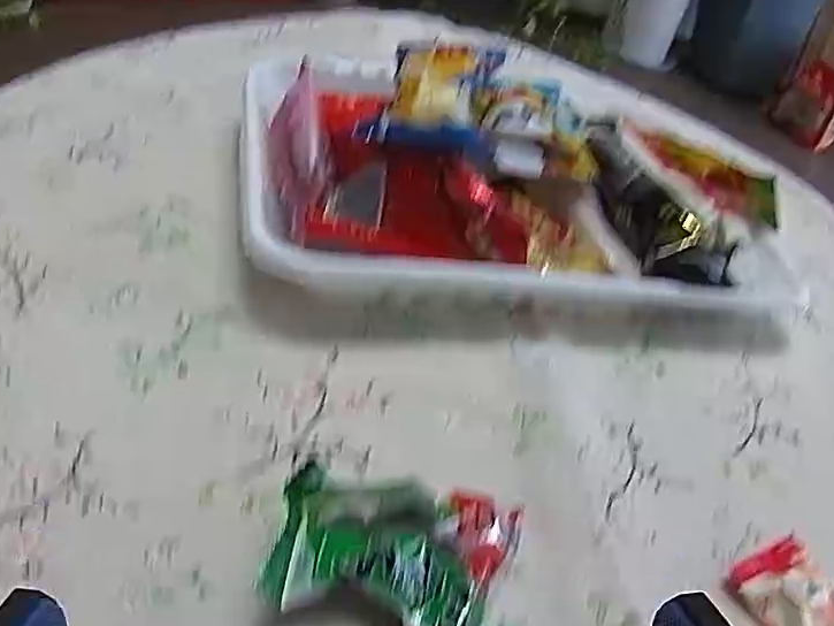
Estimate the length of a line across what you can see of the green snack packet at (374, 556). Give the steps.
Real size ≈ 6.0 cm
Edges: (283, 518), (484, 603)
Apparent size = √((484 - 283)² + (603 - 518)²) = 218 px
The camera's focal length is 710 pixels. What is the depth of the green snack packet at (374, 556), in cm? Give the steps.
Distance = focal length · real size / apparent size = 710 · 6.0 / 218 = 19.5 cm
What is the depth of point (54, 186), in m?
0.304
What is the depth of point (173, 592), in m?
0.186
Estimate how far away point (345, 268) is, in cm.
26.7
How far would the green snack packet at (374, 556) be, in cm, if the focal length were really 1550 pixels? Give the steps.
Distance = focal length · real size / apparent size = 1550 · 6.0 / 218 = 42.7 cm
